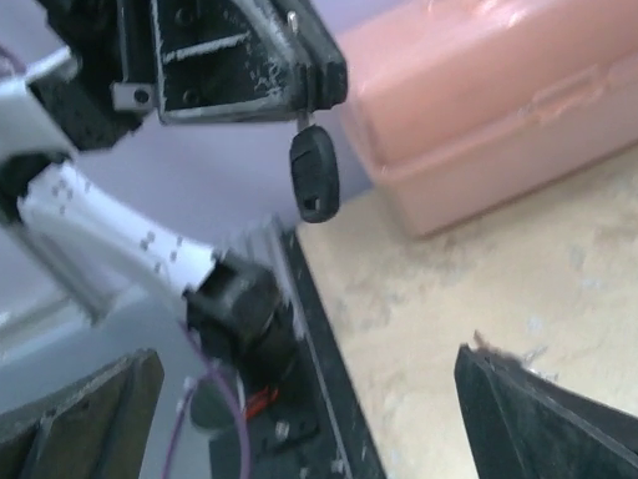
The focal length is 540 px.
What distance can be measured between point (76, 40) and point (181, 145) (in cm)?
44.4

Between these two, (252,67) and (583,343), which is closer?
(252,67)

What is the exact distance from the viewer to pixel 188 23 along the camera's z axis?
20.5 centimetres

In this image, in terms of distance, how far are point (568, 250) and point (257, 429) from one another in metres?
0.36

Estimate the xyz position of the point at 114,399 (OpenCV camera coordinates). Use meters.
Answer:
(-0.042, 0.033, 0.110)

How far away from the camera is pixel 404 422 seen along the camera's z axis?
48.8 centimetres

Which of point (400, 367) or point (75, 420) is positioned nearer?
point (75, 420)

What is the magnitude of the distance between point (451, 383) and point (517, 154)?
0.856 ft

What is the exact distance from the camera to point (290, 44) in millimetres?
160

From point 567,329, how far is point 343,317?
23.6 cm

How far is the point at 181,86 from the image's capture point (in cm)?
20.7

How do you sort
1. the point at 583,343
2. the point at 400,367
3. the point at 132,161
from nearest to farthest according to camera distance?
the point at 583,343 < the point at 400,367 < the point at 132,161

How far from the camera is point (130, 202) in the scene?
2.555ft

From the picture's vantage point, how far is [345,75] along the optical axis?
0.530 feet

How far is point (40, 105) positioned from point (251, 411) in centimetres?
35.1

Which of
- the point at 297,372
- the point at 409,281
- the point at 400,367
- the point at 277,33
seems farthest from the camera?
the point at 409,281

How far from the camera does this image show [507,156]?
1.940 ft

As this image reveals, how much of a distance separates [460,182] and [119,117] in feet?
1.28

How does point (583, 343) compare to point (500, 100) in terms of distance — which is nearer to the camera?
point (583, 343)

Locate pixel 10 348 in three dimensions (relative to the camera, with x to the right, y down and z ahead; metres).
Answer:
(-0.502, 0.177, 0.868)

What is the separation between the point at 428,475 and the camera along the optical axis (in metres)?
0.44

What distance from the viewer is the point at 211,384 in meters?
0.61

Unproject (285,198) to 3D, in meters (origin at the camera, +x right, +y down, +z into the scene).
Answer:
(-0.050, -0.061, 0.818)
